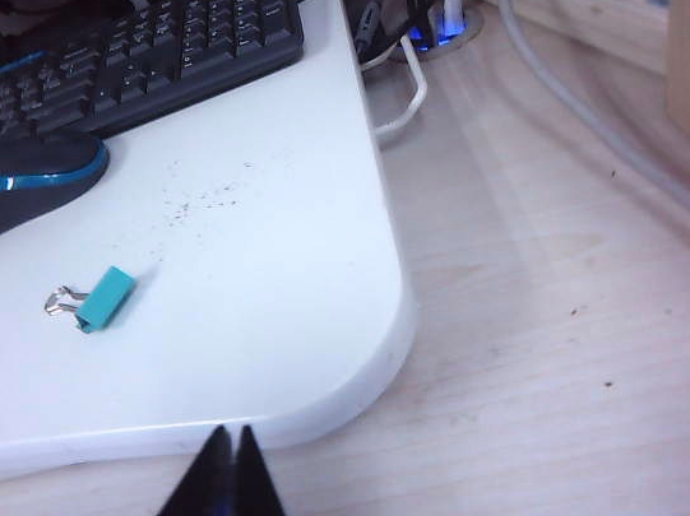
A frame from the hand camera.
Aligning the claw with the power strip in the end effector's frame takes 7.2 inches right and 0.0 inches up.
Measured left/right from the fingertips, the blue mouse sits 5.8 inches left.
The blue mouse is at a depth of 12.6 inches.
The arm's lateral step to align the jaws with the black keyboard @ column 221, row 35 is 1.7 inches left.
